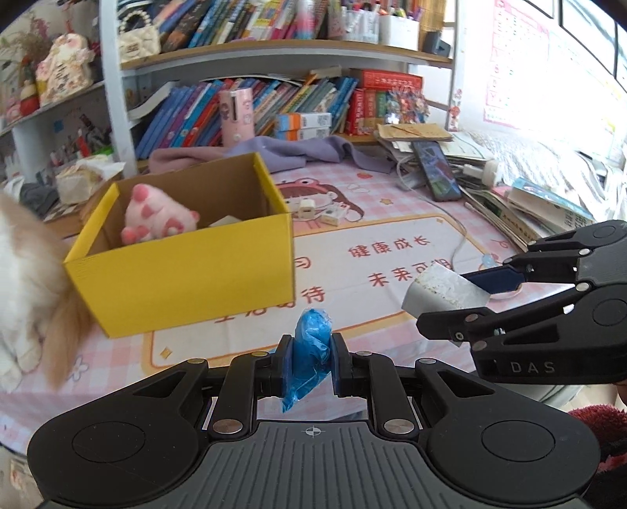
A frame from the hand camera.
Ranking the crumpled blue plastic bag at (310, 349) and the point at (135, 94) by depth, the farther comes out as the point at (135, 94).
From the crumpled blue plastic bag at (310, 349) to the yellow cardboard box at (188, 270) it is 18.6 centimeters.
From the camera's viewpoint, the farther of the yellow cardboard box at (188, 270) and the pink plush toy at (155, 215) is the pink plush toy.
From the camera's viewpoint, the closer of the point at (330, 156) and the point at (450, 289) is the point at (450, 289).
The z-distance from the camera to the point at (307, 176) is 64.2 centimeters.
